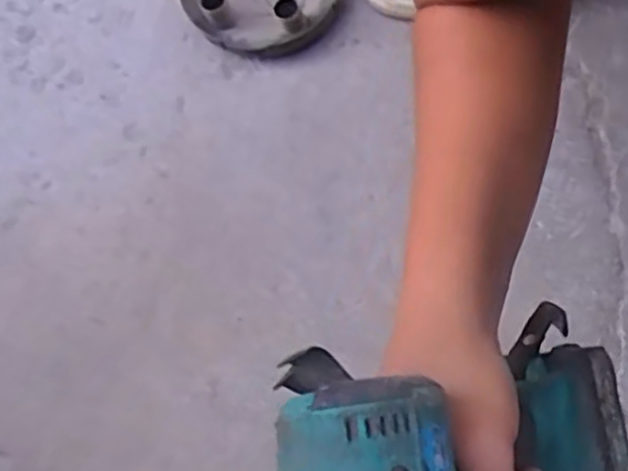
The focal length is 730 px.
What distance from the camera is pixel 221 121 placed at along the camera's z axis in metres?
0.707

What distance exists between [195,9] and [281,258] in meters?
0.256

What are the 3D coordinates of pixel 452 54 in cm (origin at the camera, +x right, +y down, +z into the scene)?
(7.2, -9.4, 36.8)

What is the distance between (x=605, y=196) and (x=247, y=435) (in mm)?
361

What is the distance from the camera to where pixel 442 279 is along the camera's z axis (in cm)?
29.8

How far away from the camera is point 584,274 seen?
1.932 feet

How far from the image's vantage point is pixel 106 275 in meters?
0.687

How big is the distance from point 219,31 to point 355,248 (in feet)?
0.824

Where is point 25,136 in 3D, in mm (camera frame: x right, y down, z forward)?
(-259, -93, 747)

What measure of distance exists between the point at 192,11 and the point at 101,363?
1.081ft

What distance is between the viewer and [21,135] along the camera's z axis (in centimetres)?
74.7

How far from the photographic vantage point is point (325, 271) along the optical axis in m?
0.641

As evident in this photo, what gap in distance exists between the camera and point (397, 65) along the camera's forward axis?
683mm

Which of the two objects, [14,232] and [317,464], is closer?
[317,464]

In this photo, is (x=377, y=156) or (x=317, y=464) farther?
(x=377, y=156)

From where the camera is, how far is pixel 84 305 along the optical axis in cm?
68.0

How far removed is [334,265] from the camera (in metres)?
0.643

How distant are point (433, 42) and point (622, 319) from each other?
0.323 m

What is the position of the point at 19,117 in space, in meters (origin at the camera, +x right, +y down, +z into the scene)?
(-0.266, -0.110, 0.753)

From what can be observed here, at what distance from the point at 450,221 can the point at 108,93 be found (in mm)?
511
